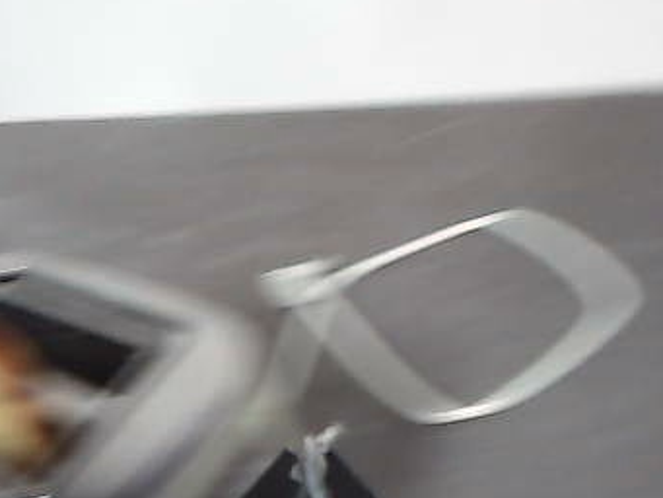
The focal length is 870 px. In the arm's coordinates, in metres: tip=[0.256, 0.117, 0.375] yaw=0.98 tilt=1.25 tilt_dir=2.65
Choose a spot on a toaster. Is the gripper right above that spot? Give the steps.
Toaster: pixel (135, 456)
Going straight down, the gripper lands: below the picture
Error right in the picture ≈ -0.132 m
Error up in the picture ≈ 0.166 m
Picture right, in the arm's axes = (cos(yaw), sin(yaw)) = (cos(0.98), sin(0.98)) = (0.557, 0.830)
Picture up, in the arm's axes = (-sin(yaw), cos(yaw)) = (-0.830, 0.557)
Move = error right × picture right + error up × picture up = -0.132 × (0.557, 0.830) + 0.166 × (-0.830, 0.557) = (-0.211, -0.017) m
Target = tip + move = (0.256, 0.117) + (-0.211, -0.017) = (0.045, 0.100) m
Length of the move = √((-0.211)² + (-0.017)²) = 0.212 m
Lined up (within 0.02 m)? 0.212 ≥ 0.02, so no
